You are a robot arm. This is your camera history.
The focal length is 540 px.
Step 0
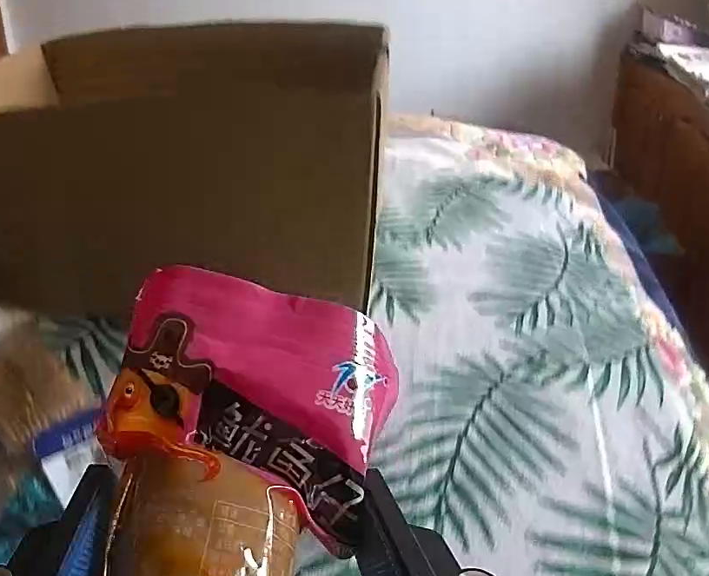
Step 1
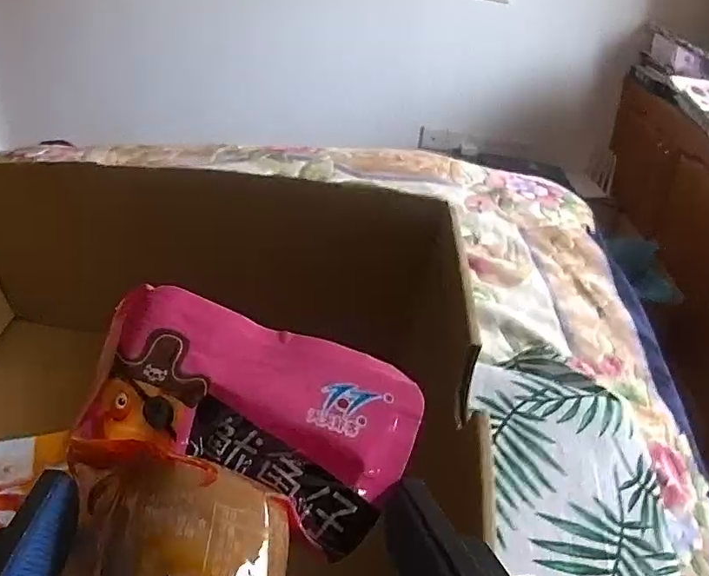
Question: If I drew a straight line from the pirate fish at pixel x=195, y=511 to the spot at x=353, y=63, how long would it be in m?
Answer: Estimated: 1.905 metres.

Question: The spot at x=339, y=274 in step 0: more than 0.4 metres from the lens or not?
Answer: no

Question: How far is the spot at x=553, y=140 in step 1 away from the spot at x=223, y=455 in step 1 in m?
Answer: Best guess: 2.104 metres.

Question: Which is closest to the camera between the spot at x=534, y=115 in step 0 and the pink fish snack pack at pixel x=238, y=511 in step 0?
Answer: The pink fish snack pack at pixel x=238, y=511 in step 0, I think.

